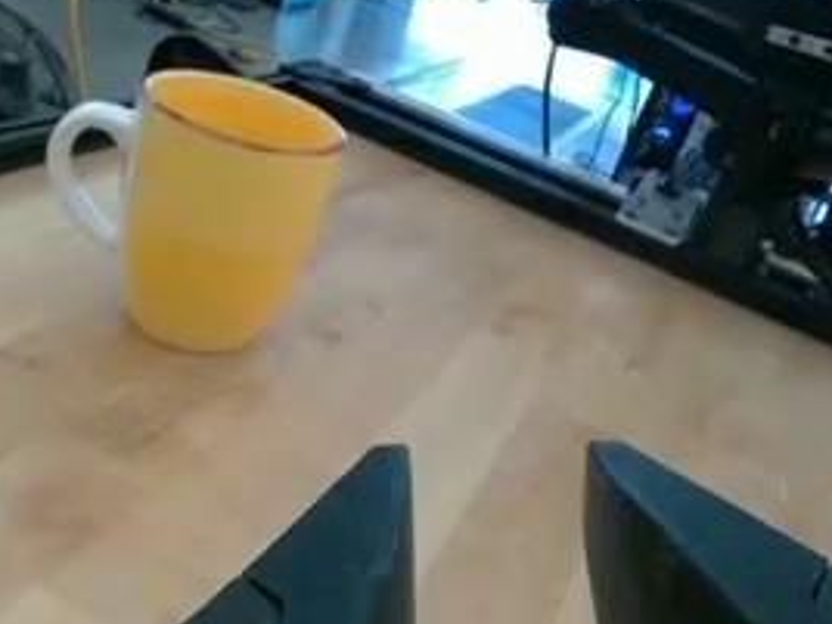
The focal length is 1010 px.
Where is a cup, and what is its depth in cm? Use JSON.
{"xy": [228, 147], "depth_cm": 38.4}
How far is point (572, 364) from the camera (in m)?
0.55
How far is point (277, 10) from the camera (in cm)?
466.6
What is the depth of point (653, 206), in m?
0.77
